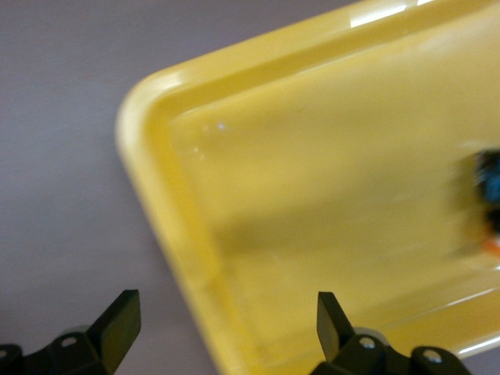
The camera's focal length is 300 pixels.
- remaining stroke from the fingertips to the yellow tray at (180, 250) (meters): 0.034
